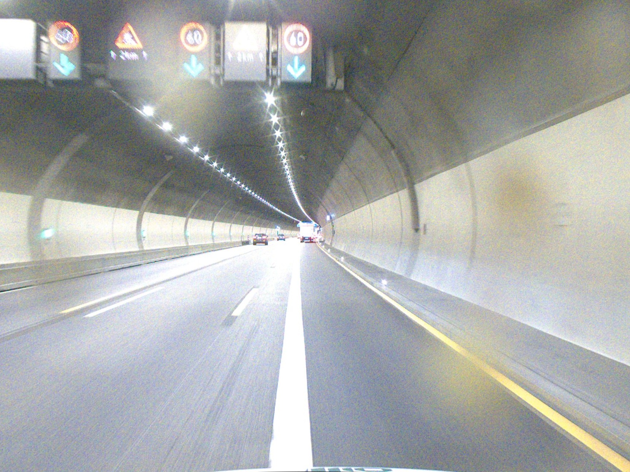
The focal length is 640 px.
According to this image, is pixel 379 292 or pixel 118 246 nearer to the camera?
pixel 379 292

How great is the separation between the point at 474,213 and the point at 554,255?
15.5 feet

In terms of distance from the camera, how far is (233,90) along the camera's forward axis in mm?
17261

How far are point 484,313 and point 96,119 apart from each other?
23.6 m

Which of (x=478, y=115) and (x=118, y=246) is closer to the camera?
(x=478, y=115)

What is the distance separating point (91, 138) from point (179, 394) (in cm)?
2790

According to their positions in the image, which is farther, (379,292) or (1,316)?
(379,292)

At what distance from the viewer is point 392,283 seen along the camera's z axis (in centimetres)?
1891

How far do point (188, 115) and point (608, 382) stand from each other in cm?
3250

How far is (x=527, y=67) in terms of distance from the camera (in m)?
9.64

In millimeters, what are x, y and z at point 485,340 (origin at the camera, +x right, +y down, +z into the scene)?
(2382, 1396, 8933)

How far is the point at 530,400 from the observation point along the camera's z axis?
6088 mm

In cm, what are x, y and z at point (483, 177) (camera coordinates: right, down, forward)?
(361, -119, 1368)

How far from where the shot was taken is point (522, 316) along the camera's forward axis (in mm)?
10628

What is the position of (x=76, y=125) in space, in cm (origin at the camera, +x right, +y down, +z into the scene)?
(-1090, -484, 2898)

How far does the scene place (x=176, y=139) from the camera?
41.6 meters

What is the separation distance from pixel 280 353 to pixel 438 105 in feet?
27.0

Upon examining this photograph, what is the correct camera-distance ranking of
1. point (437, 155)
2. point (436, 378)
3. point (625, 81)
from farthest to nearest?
point (437, 155) > point (625, 81) > point (436, 378)

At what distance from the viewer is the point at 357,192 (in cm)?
3785

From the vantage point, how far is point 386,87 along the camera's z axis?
1720cm

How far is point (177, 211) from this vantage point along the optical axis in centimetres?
6412

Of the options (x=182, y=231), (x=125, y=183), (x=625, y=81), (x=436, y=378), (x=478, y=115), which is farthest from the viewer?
(x=182, y=231)

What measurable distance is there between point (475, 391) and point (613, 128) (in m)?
3.84
